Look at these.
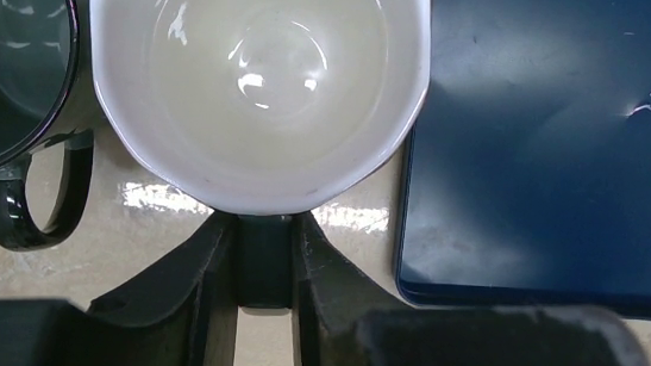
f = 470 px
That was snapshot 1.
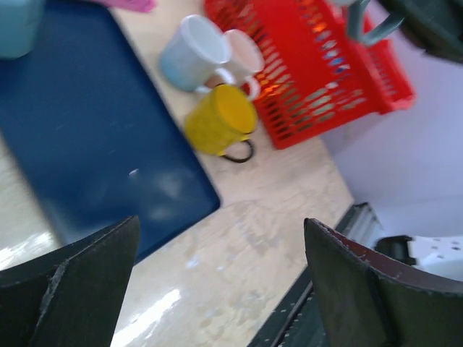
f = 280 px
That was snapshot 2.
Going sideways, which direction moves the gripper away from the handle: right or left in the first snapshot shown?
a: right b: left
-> a
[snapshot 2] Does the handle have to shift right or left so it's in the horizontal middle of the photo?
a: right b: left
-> b
